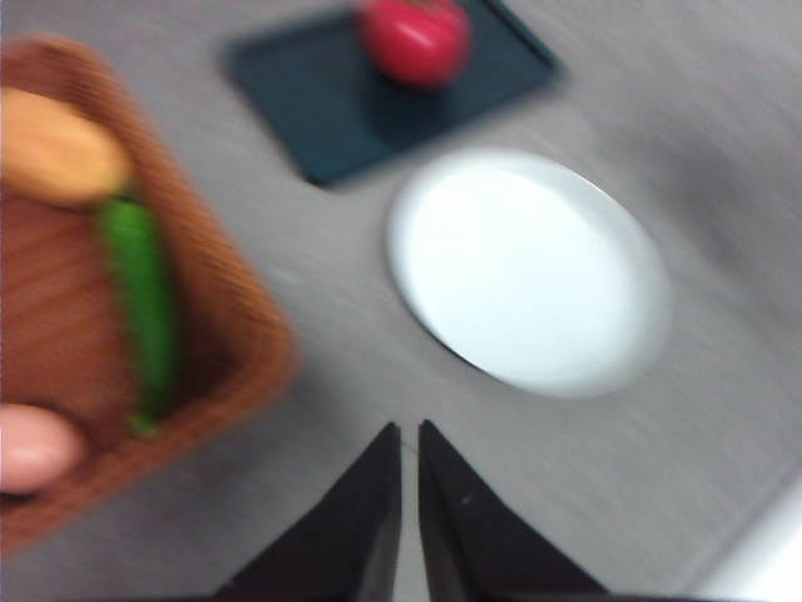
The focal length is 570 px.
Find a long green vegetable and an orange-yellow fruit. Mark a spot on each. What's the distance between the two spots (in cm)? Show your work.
Long green vegetable: at (140, 301), depth ~ 33.7 cm
Orange-yellow fruit: at (57, 153), depth ~ 34.0 cm
Gap across the image ~ 10.2 cm
Depth gap = 34.0 - 33.7 = 0.3 cm
Straight-line distance = sqrt(gap across the image**2 + depth gap**2) = sqrt(10.2**2 + 0.3**2) = 10.2 cm
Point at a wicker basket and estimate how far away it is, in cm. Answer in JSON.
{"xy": [238, 339], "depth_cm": 32.8}
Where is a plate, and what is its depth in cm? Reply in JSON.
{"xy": [526, 270], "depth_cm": 41.8}
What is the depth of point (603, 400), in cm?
38.0
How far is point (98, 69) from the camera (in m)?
0.38
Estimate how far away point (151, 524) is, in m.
0.31
